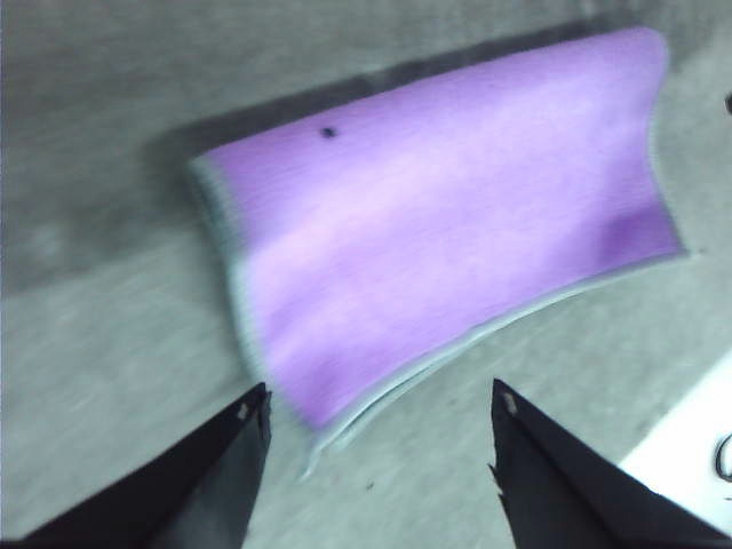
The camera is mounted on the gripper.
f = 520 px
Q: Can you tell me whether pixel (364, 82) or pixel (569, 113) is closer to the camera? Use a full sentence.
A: Measured from the camera, the closer of pixel (364, 82) and pixel (569, 113) is pixel (364, 82).
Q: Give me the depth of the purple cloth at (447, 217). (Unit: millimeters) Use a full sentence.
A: In camera coordinates, the purple cloth at (447, 217) has a depth of 221 millimeters.
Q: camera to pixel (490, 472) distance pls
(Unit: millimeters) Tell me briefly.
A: The scene depth at pixel (490, 472) is 299 millimeters.
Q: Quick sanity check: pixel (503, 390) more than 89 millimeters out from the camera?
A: Yep
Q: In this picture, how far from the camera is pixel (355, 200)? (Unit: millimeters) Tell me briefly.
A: In camera coordinates, pixel (355, 200) has a depth of 188 millimeters.
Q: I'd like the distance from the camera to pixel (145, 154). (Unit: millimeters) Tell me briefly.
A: The z-distance from the camera to pixel (145, 154) is 163 millimeters.
